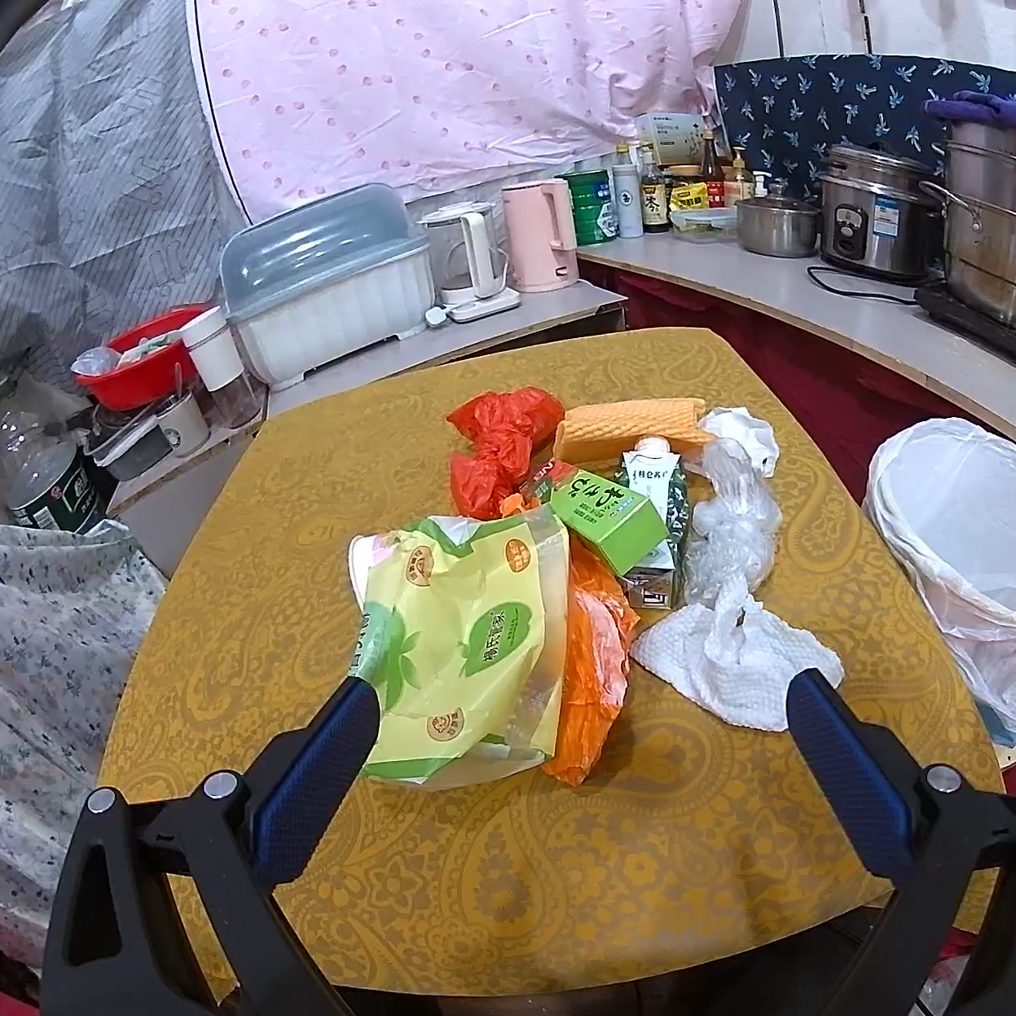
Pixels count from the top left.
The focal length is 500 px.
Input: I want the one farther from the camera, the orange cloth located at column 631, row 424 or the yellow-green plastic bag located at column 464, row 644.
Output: orange cloth
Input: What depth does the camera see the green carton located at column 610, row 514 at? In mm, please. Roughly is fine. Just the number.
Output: 283
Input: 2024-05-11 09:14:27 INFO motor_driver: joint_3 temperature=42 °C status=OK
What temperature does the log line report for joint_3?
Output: 42 °C
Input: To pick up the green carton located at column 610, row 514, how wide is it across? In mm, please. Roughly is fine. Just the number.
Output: 40
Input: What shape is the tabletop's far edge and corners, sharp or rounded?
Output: The far edge is gently curved, with blunt, rounded corners.
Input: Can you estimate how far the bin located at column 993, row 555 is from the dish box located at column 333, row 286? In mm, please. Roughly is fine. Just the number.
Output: 1039
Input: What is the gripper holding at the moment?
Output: Nothing, both grippers look empty
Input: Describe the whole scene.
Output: A patterned mustard-yellow table holds a pile of crumpled bags, packaging, cartons and white tissue-like material. Behind it are counters with kitchen items such as a pink kettle, bottles and pots, and a lined bin stands to the right. Patterned sheets of fabric cover much of the walls.
